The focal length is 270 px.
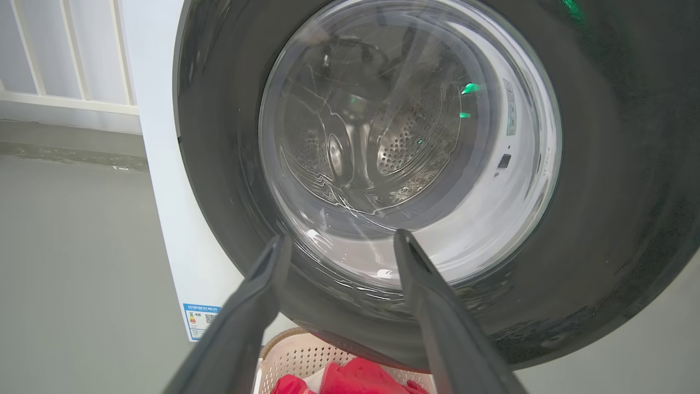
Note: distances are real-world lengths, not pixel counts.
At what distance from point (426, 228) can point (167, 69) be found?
397 mm

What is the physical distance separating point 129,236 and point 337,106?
0.740 meters

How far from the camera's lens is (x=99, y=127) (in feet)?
3.514

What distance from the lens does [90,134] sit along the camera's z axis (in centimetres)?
106.6

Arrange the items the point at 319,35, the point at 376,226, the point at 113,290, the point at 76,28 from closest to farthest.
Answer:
the point at 319,35, the point at 376,226, the point at 113,290, the point at 76,28

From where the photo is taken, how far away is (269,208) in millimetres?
359

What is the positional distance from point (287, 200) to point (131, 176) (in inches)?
38.16

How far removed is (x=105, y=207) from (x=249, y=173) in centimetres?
81.3

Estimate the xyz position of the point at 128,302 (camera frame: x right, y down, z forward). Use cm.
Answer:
(-47.0, 23.9, 55.3)

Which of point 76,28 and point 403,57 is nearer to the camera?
point 403,57

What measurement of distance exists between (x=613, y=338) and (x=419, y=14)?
94.2cm

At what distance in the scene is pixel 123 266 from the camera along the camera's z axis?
638mm

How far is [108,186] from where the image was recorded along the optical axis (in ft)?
3.026

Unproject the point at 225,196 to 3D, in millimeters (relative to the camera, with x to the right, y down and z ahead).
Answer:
(-152, 7, 330)

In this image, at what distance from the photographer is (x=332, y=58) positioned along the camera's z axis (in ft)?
1.036

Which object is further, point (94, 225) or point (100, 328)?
point (94, 225)

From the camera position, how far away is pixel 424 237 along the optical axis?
429 mm

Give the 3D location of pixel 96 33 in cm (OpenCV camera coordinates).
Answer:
(-82.9, -51.7, 82.9)

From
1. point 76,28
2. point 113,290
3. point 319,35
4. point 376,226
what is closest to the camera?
point 319,35

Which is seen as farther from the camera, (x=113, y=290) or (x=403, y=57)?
(x=113, y=290)

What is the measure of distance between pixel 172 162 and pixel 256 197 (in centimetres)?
10.9

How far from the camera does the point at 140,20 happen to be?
258 millimetres

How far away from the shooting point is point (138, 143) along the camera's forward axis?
1.068 meters
